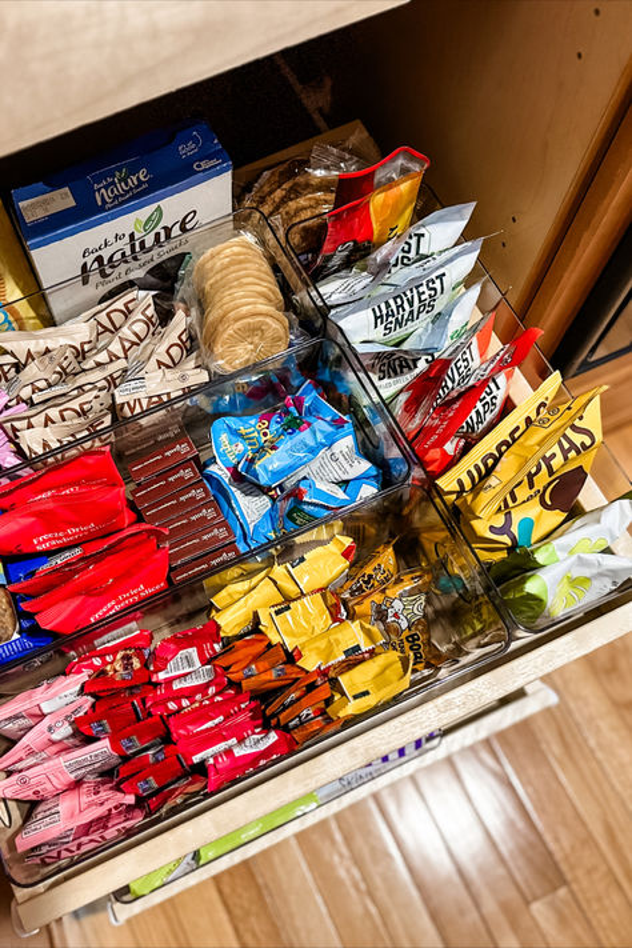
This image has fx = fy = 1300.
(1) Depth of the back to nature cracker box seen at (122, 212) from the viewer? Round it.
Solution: 91 centimeters
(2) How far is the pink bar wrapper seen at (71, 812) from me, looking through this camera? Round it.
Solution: 88 centimeters
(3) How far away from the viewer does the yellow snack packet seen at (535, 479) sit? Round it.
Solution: 93 centimeters
